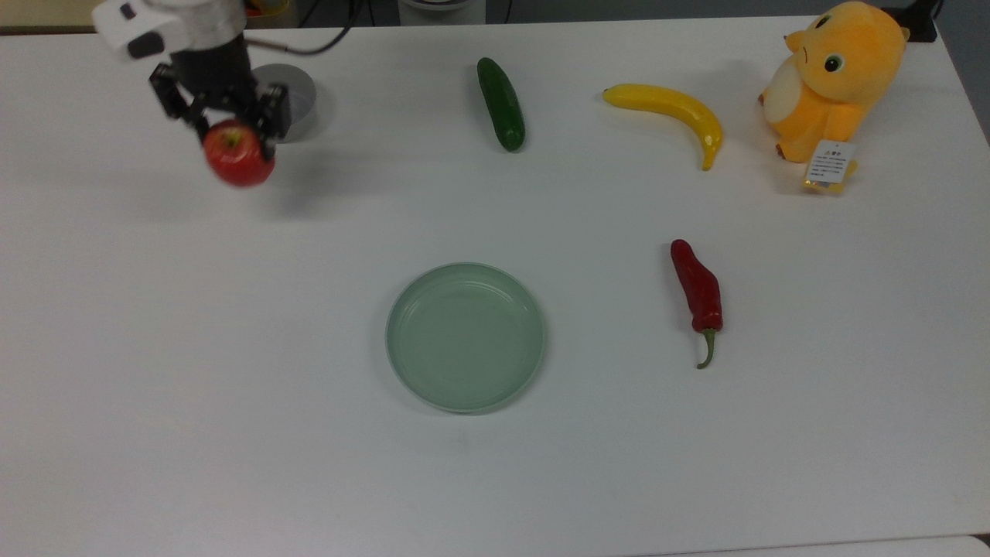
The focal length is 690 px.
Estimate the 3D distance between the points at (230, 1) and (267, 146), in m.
0.190
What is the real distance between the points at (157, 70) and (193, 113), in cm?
5.4
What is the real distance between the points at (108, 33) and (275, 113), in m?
0.170
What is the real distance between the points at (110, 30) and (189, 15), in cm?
6.8
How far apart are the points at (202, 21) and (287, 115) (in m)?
0.154
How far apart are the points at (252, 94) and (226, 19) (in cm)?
9.8
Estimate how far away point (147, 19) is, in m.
0.599
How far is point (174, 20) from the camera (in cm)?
60.2
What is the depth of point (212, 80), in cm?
67.3
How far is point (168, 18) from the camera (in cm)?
59.9
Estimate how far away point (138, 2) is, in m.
0.606
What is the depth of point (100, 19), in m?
0.606
